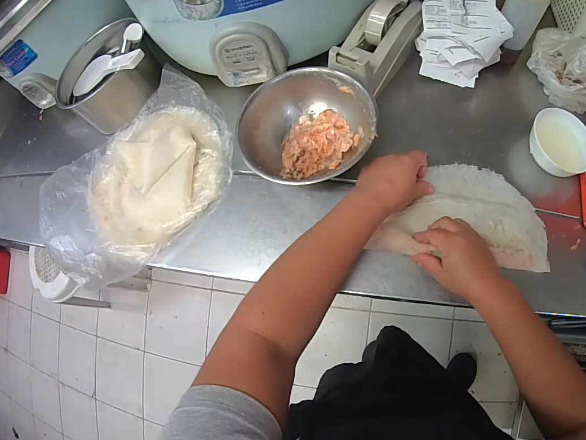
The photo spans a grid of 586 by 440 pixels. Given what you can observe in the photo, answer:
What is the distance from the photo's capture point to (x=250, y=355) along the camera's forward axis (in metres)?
0.263

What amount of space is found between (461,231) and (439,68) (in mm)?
275

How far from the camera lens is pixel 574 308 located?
1.145 ft

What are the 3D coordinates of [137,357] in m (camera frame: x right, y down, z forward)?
(-0.710, 0.553, 1.318)

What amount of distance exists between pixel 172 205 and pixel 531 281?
50.9 cm

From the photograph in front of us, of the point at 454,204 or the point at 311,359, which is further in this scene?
the point at 311,359

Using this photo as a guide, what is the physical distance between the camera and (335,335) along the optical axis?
3.824ft

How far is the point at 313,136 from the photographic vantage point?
0.451 m

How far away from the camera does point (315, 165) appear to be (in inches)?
17.88

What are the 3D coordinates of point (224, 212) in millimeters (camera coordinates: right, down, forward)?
(-96, -12, 480)

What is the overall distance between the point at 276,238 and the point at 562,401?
15.04 inches

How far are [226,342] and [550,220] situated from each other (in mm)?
446

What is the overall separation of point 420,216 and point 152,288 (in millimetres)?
1265

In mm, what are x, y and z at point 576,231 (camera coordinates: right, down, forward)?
(400, 4, 374)

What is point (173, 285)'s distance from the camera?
1372mm

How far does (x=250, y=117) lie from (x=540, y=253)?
42.2 centimetres

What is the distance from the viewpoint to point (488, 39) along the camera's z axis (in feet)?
1.309

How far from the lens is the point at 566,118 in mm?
375

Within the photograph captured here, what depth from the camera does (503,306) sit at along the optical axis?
29.7cm
